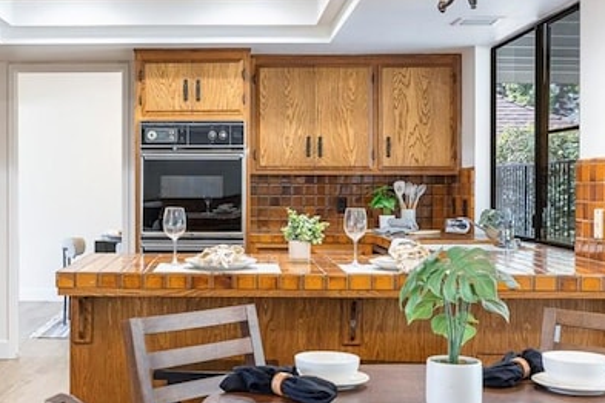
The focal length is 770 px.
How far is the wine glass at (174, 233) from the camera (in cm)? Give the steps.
Edges: (174, 206), (174, 264)
Real size ≈ 22.7 cm
Size in the image = 264 − 206 = 58 px
Distance = focal length × real size ÷ size in the image = 770 × 22.7 ÷ 58 = 301.4 cm
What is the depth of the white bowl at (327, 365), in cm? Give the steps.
Edges: (294, 362), (359, 370)
Real size ≈ 16.3 cm
Size in the image = √((359 − 294)² + (370 − 362)²) = 65 px
Distance = focal length × real size ÷ size in the image = 770 × 16.3 ÷ 65 = 193.1 cm
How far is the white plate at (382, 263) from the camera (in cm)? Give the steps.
Edges: (368, 262), (398, 264)
Real size ≈ 11.4 cm
Size in the image = √((398 − 368)² + (264 − 262)²) = 30 px
Distance = focal length × real size ÷ size in the image = 770 × 11.4 ÷ 30 = 292.6 cm
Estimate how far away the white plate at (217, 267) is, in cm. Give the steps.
Edges: (185, 265), (254, 265)
Real size ≈ 26.4 cm
Size in the image = 254 − 185 = 69 px
Distance = focal length × real size ÷ size in the image = 770 × 26.4 ÷ 69 = 294.6 cm
